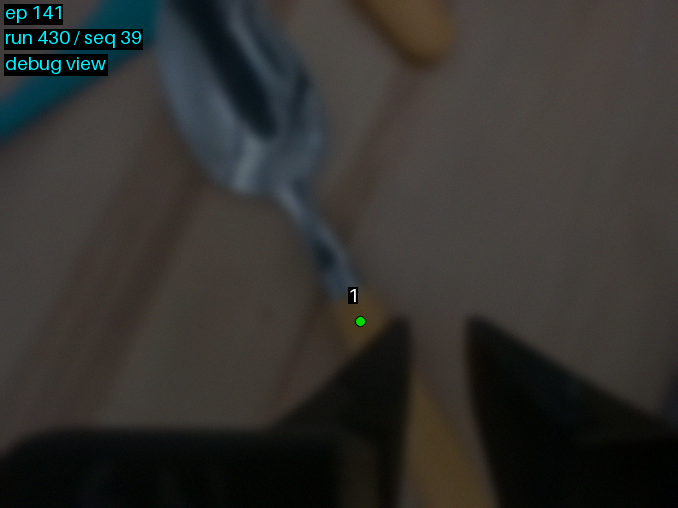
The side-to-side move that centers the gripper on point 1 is 2.0 cm left.
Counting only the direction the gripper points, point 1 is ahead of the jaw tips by 2.8 cm.
